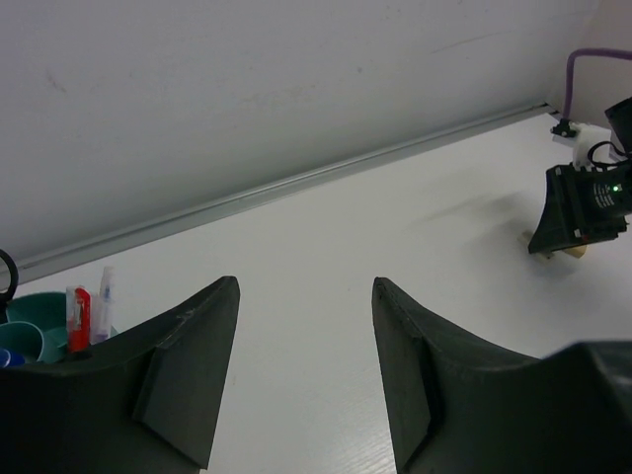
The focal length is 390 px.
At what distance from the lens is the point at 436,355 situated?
7.2cm

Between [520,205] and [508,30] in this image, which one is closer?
[520,205]

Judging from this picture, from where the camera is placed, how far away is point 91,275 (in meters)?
0.497

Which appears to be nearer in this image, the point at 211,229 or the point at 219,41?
the point at 219,41

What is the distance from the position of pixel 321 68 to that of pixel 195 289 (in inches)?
13.95

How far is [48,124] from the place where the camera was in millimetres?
441

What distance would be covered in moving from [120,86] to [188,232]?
0.660 ft

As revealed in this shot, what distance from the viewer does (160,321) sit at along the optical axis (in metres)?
0.098

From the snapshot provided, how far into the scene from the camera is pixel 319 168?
67.8 cm

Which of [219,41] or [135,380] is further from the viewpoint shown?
[219,41]

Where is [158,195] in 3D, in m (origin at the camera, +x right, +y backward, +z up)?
(-0.241, -0.577, 0.071)

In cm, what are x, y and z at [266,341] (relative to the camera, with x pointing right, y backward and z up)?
(-6.2, -45.1, -11.6)

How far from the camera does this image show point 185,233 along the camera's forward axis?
0.545 meters

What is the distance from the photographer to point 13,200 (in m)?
0.484

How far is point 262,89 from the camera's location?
532 millimetres

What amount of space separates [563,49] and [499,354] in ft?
3.017

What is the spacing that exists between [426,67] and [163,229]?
49.5cm
